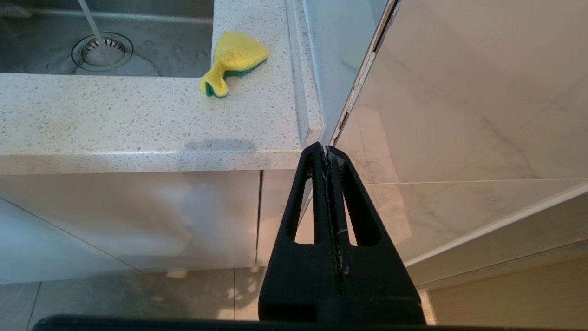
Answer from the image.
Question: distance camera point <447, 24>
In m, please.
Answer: 0.138 m.

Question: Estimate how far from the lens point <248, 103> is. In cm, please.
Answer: 31.7 cm.

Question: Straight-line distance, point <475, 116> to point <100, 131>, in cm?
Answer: 31.7 cm.

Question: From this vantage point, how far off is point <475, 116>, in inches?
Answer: 7.9 in.

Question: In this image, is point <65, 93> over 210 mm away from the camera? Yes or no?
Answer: Yes.

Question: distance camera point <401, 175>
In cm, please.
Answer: 28.0 cm.

